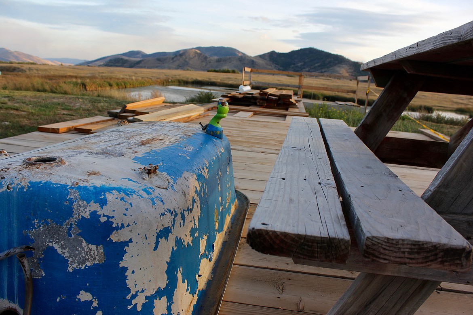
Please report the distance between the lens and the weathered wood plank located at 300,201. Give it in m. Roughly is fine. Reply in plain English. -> I'd estimate 1.03 metres.
